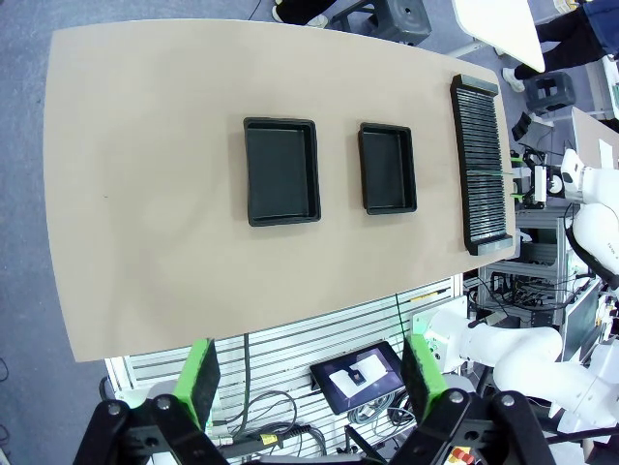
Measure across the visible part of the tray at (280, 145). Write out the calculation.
Real span: about 12.8 cm
Edge pixels: (248, 172), (316, 169)
Apparent span = sqrt((316 - 248)^2 + (172 - 169)^2) = 68 px
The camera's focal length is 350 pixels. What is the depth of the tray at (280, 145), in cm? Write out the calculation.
Distance from the camera = focal length * real span / apparent span = 350 * 12.8 / 68 = 65.9 cm
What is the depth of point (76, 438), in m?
1.168
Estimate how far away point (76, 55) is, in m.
0.451
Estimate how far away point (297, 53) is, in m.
0.635
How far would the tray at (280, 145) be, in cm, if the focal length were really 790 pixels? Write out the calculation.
Distance from the camera = focal length * real span / apparent span = 790 * 12.8 / 68 = 148.7 cm
